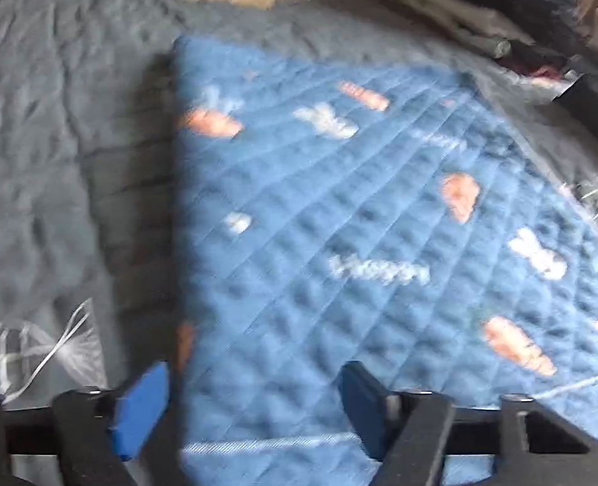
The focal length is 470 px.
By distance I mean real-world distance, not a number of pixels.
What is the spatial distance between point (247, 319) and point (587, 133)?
2.078ft

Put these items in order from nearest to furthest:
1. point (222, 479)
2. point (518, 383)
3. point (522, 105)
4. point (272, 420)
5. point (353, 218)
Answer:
point (222, 479) → point (272, 420) → point (518, 383) → point (353, 218) → point (522, 105)

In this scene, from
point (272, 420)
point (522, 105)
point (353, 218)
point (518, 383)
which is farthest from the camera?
point (522, 105)

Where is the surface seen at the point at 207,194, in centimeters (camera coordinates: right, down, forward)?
(-5.5, -2.9, 27.6)

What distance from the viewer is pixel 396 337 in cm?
24.7

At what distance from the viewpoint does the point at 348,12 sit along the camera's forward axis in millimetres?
753

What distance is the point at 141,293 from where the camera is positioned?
0.254 metres

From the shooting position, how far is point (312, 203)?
305mm

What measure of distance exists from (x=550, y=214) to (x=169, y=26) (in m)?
0.511

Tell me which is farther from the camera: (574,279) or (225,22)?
(225,22)

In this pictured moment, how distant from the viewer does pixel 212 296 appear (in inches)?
9.00

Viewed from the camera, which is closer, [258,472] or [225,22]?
[258,472]

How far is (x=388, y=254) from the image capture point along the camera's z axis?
11.54 inches

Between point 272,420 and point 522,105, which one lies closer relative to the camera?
point 272,420

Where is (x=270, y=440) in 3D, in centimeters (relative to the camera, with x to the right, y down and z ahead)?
(-1.1, 8.9, 19.8)

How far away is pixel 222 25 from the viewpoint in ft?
1.948

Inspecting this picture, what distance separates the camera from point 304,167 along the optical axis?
1.109 ft

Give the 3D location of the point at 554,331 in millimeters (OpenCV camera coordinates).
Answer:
(176, 58, 281)

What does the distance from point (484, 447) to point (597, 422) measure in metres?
0.209

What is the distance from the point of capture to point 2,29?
1.625ft

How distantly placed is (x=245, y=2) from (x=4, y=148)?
52.8 cm

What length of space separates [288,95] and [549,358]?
0.318 metres

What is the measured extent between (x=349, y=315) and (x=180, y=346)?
3.60 inches
